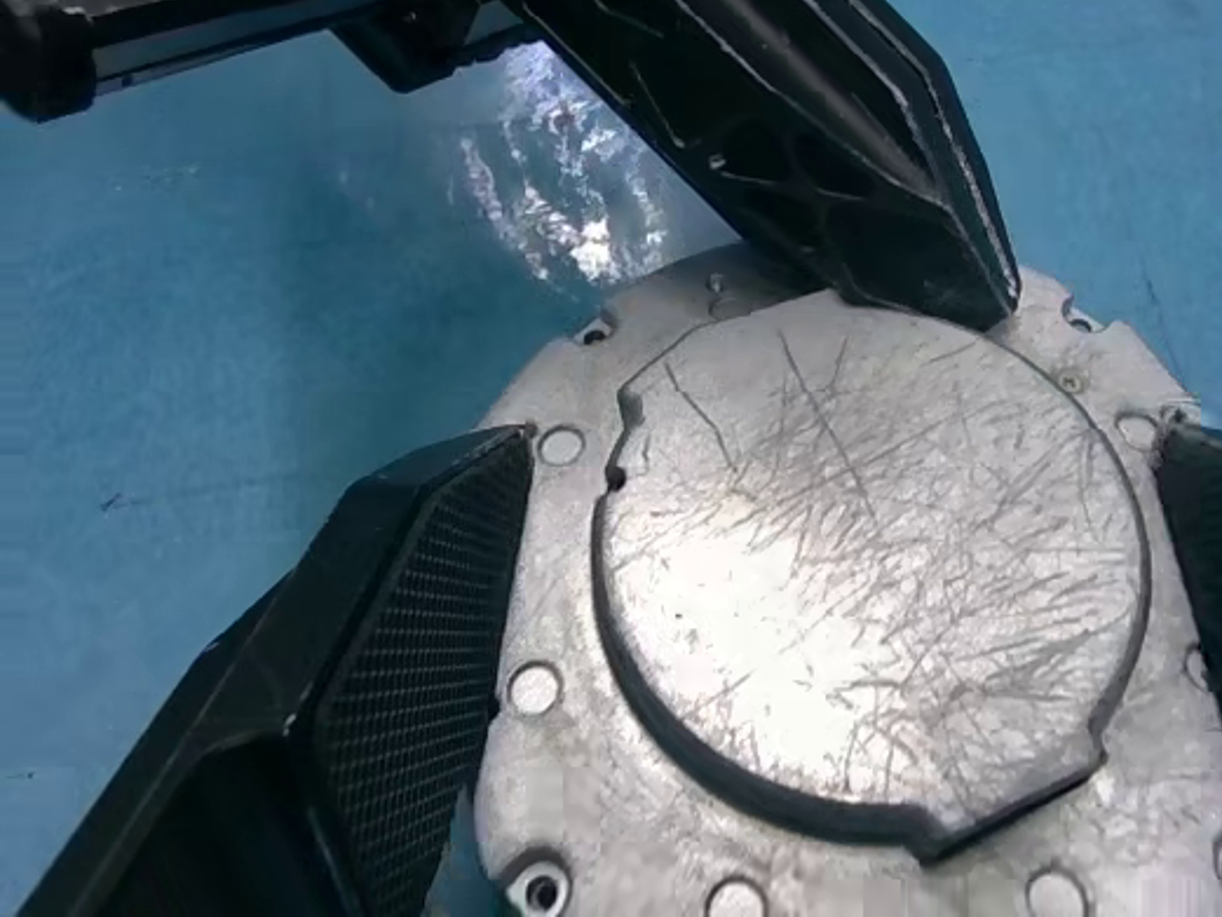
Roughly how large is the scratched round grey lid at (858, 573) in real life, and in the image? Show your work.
Real size ≈ 5.2 cm
Edge pixels: (603, 513), (1137, 640)
Size in the image = sqrt((1137 - 603)^2 + (640 - 513)^2) = 549 px
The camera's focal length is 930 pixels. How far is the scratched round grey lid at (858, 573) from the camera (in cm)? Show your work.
Distance = focal length * real size / size in the image = 930 * 5.2 / 549 = 8.8 cm
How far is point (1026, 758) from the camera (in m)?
0.08
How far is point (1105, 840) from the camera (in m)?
0.08
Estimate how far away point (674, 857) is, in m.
0.08
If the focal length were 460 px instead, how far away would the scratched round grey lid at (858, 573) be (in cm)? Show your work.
Distance = focal length * real size / size in the image = 460 * 5.2 / 549 = 4.4 cm
